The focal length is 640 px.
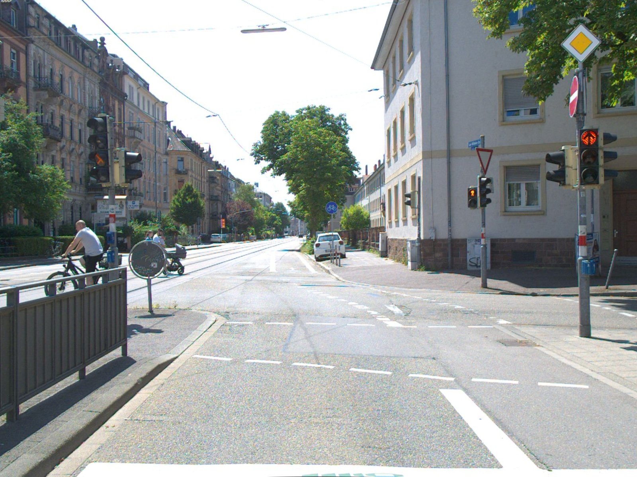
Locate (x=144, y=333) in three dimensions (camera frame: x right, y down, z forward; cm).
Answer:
(-259, 134, 956)

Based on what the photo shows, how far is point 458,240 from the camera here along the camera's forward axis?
903 inches

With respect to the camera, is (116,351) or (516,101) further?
(516,101)

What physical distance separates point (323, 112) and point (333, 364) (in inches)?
2264

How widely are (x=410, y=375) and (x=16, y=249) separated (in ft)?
120

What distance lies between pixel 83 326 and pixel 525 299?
11.2 meters

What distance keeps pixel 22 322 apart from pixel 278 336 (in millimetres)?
5149

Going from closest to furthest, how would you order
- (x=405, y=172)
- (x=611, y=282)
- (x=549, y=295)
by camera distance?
(x=549, y=295) → (x=611, y=282) → (x=405, y=172)

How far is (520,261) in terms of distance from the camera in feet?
72.9

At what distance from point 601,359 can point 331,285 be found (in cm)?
1197

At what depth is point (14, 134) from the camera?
36.3 meters

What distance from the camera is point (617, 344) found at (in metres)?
9.02

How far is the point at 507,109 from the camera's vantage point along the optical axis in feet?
73.5

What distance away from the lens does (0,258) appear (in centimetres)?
3564

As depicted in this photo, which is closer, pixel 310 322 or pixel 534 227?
pixel 310 322

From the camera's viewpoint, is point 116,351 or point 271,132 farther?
point 271,132

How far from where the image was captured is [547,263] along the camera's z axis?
21.9 meters

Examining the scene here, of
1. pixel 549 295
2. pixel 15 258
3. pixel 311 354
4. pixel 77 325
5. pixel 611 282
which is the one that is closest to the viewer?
pixel 77 325

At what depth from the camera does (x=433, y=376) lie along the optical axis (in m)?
7.09

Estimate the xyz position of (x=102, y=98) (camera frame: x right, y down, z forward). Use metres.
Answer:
(-23.06, -14.25, 68.56)

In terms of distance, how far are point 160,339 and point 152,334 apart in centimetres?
56

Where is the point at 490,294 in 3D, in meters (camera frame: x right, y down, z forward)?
(4.40, 1.37, 16.49)

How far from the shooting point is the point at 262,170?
6538 cm
